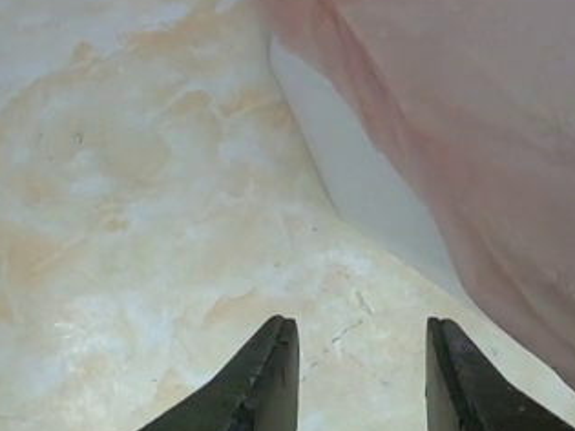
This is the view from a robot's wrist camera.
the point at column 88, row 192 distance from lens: 25.6 cm
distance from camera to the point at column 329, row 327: 28.8 cm
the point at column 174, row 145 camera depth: 26.2 cm
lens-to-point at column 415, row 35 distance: 24.6 cm
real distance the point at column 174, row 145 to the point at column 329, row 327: 8.6 cm
